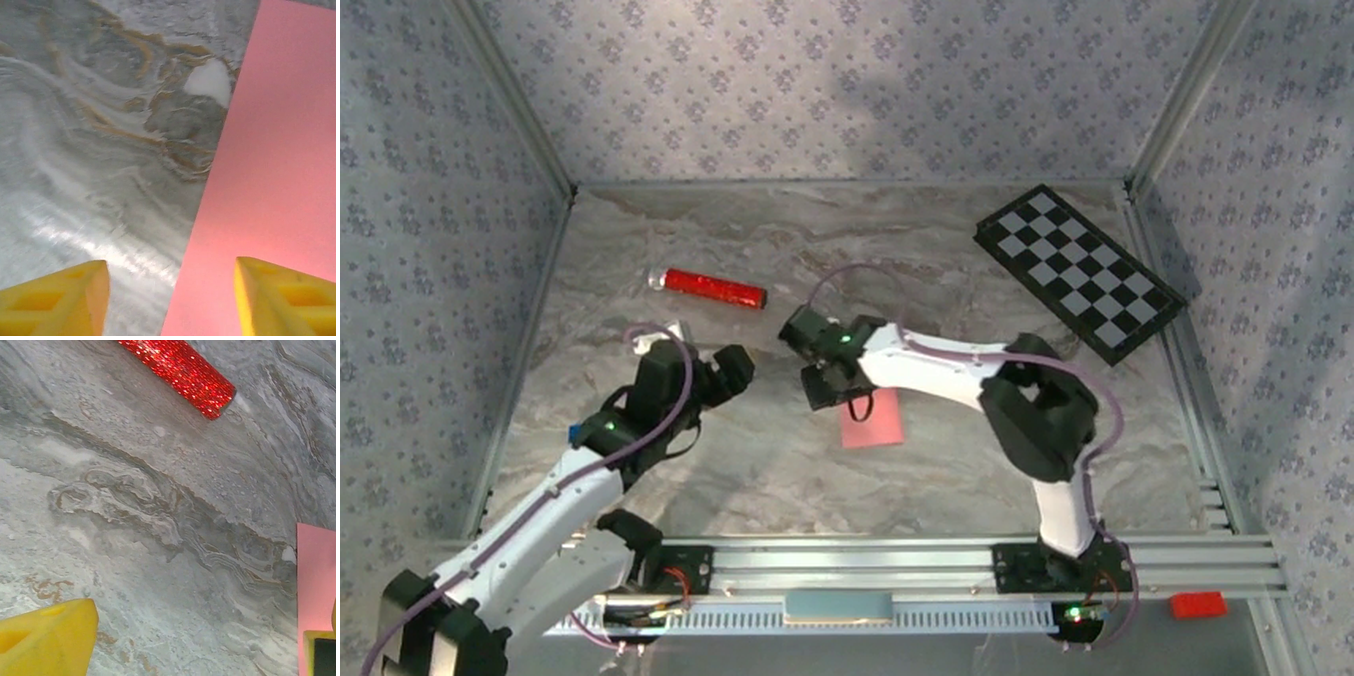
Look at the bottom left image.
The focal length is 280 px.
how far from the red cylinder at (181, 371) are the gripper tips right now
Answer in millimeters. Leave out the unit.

215

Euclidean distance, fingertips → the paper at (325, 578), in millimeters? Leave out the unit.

252

